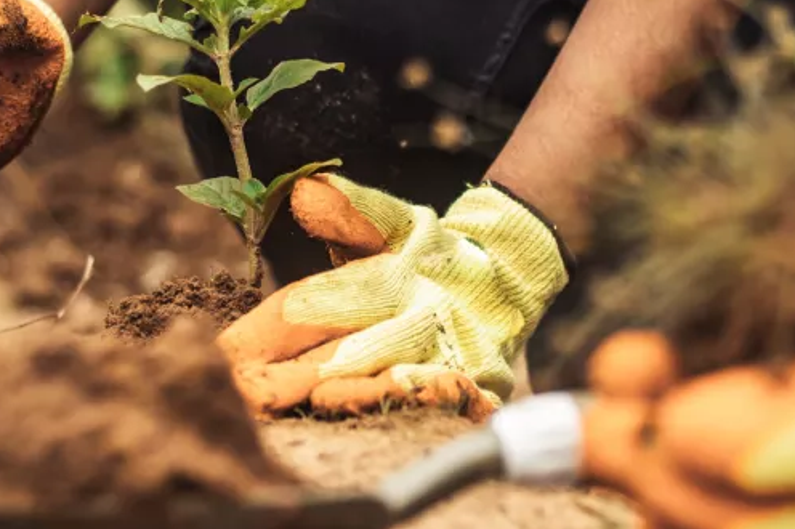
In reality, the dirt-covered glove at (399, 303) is 12.5 centimeters wide.
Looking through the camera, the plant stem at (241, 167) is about 113.0 centimeters away.
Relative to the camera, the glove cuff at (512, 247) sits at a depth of 109.5 centimeters.
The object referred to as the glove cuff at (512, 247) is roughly 7.7 centimeters long.
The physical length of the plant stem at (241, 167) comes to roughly 14.6 centimeters.
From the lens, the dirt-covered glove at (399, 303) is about 107.6 centimeters away.
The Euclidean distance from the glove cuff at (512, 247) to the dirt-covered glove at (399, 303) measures 7.1 centimeters.
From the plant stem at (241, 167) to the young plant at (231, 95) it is 4.6 centimeters.
